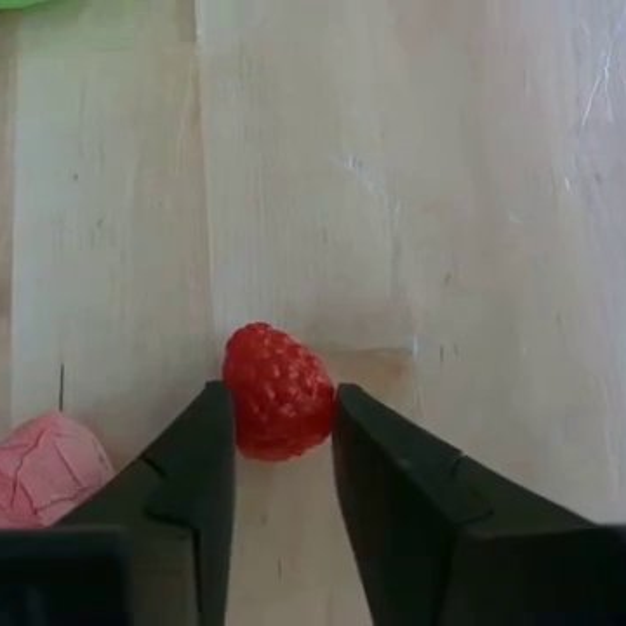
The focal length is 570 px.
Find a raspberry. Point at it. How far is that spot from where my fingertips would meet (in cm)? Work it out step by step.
Where the fingertips would meet: pixel (295, 407), depth ≈ 10.9 cm
Raspberry: pixel (273, 374), depth ≈ 10.6 cm
Forward = object depth - fingertip depth = 10.6 - 10.9 = -0.3 cm
Right of the fingertips ≈ -0.4 cm
Down from the fingertips ≈ -0.7 cm
Straight-line distance = sqrt(forward^2 + right^2 + down^2) = sqrt((-0.3)^2 + (-0.4)^2 + (-0.7)^2) = 0.9 cm
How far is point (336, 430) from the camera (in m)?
0.107
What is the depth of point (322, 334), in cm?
12.5
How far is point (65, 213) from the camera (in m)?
0.133
